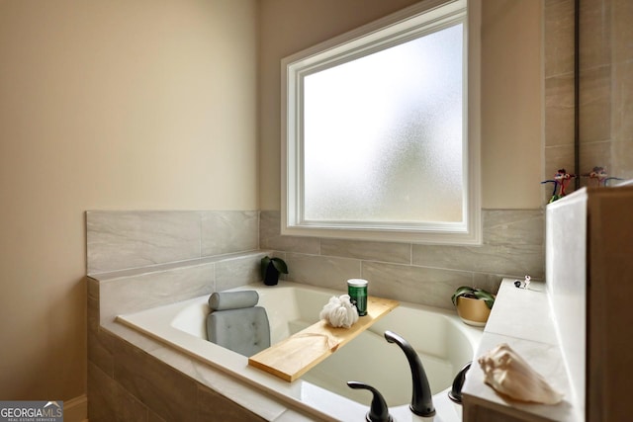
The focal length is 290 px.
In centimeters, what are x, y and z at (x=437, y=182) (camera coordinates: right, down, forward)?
(66, -16, 157)

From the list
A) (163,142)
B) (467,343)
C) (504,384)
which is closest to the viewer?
(504,384)

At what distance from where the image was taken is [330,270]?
1.84m

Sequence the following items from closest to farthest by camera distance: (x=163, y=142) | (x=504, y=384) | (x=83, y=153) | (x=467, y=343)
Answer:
(x=504, y=384) → (x=467, y=343) → (x=83, y=153) → (x=163, y=142)

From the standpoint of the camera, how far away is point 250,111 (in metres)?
2.16

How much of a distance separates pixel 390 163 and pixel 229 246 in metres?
1.21

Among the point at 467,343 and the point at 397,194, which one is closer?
the point at 467,343

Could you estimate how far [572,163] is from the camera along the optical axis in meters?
1.17

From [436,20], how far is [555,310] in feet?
4.97

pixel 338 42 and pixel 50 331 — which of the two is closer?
pixel 50 331

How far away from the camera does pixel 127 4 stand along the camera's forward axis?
1.50 meters

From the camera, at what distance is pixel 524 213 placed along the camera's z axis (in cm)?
126

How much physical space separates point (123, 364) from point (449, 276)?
1481 mm

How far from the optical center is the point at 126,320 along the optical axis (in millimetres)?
1240

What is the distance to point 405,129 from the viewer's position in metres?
1.68

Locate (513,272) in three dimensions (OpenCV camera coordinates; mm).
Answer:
(888, 276, 1291)

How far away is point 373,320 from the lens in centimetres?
130

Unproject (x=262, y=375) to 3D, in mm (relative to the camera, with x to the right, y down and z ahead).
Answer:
(-159, 484, 845)

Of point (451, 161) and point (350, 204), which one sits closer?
point (451, 161)

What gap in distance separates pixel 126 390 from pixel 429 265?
1437 millimetres

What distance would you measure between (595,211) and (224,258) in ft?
5.81

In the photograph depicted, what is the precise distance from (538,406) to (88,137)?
6.00 ft

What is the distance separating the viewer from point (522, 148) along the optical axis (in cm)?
127
